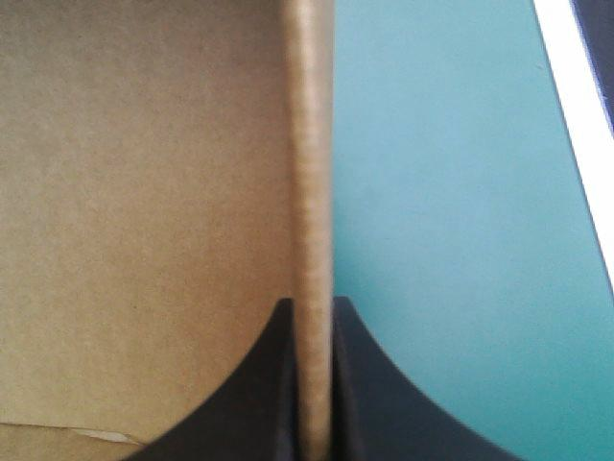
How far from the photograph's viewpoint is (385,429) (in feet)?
0.218

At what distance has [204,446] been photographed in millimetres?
62

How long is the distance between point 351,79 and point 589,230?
16.5 cm

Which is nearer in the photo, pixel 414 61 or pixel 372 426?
pixel 372 426

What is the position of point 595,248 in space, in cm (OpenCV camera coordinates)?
(16.8, 2.3, 27.7)

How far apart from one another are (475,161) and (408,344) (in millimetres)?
114

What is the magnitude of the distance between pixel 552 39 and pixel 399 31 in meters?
0.091

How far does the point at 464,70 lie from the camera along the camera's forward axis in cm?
28.7

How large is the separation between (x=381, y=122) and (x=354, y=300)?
10.7 cm

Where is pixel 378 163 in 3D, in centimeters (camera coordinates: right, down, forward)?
(4.3, -2.6, 28.2)

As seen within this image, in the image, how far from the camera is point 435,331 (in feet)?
0.896

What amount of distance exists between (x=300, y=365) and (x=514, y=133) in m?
0.244

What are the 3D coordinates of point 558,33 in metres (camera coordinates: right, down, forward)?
(0.152, -0.105, 0.287)

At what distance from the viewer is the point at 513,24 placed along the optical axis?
0.946 feet

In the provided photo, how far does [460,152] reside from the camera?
0.926ft

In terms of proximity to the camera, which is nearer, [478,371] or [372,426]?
[372,426]

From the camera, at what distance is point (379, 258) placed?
10.92 inches

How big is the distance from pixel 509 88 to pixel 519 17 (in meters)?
0.044

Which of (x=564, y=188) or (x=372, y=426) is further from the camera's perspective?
(x=564, y=188)

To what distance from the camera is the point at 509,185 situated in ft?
0.918

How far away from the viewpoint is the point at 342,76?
0.288m
